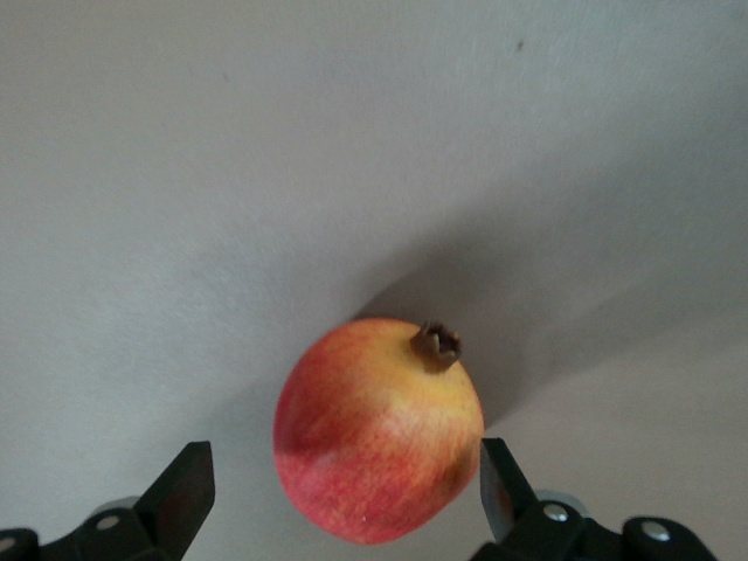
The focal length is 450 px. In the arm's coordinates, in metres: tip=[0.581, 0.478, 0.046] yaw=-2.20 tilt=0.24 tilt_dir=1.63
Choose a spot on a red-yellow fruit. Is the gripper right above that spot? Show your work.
Red-yellow fruit: at (376, 434)
Spot straight below the gripper: (347, 446)
Gap right in the picture ≈ 0.014 m
Gap up in the picture ≈ 0.018 m
Picture right, in the arm's axes = (cos(yaw), sin(yaw)) = (cos(-2.20), sin(-2.20)) = (-0.589, -0.808)
Picture up, in the arm's axes = (-sin(yaw), cos(yaw)) = (0.808, -0.589)
Move = gap right × picture right + gap up × picture up = 0.014 × (-0.589, -0.808) + 0.018 × (0.808, -0.589) = (0.006, -0.022) m
New position = tip + move = (0.581, 0.478) + (0.006, -0.022) = (0.587, 0.456) m
Length of the move = √(0.006² + (-0.022)²) = 0.023 m
Lined up (within 0.02 m)? 0.023 ≥ 0.02, so no
